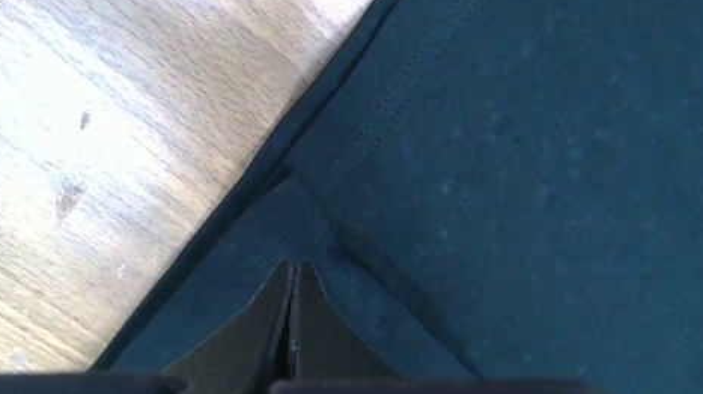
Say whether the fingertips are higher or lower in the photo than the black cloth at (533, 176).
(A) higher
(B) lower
B
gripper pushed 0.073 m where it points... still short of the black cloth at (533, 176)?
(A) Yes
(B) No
B
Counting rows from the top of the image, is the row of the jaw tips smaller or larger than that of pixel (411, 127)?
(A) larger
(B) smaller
A
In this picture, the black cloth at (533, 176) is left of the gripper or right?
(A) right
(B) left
A
